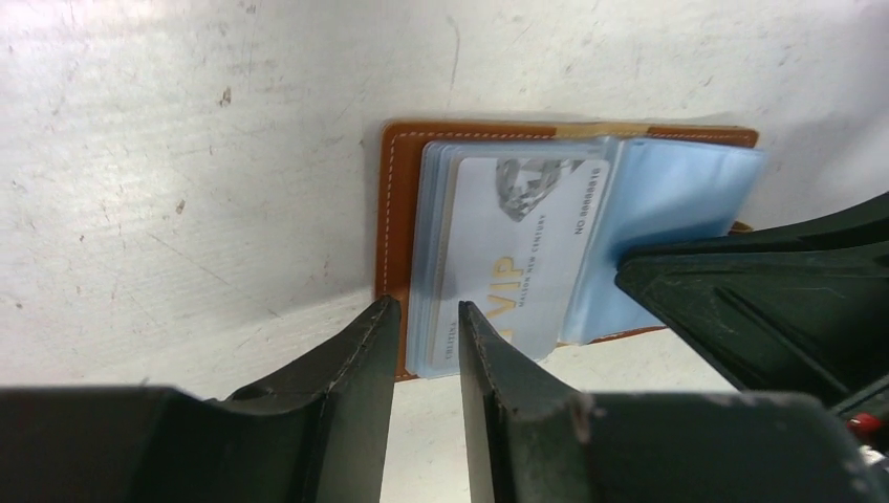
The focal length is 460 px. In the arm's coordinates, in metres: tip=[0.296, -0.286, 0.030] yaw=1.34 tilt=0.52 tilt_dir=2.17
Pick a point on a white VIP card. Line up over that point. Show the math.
White VIP card: pixel (523, 201)
Where the gripper would land: (414, 287)
Gap right in the picture: about 0.036 m
Gap up in the picture: about 0.031 m
Picture right, in the arm's axes = (cos(yaw), sin(yaw)) = (cos(1.34), sin(1.34)) = (0.229, 0.973)
Picture up, in the arm's axes = (-sin(yaw), cos(yaw)) = (-0.973, 0.229)
Move = gap right * picture right + gap up * picture up = 0.036 * (0.229, 0.973) + 0.031 * (-0.973, 0.229) = (-0.022, 0.042) m
Target = tip + move = (0.296, -0.286) + (-0.022, 0.042) = (0.274, -0.244) m
Distance to move = sqrt((-0.022)^2 + 0.042^2) = 0.047 m
Lined up before moving (within 0.02 m)? 0.047 >= 0.02, so no
